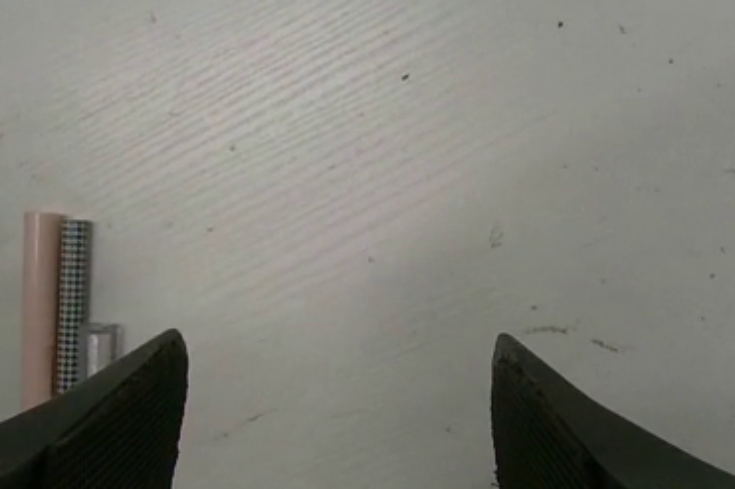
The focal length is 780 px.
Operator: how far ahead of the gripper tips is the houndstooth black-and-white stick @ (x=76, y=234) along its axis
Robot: 11 centimeters.
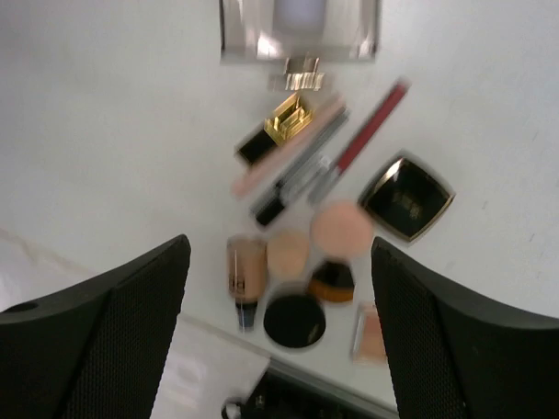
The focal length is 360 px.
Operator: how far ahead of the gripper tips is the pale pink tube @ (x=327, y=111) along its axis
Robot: 18 centimeters.
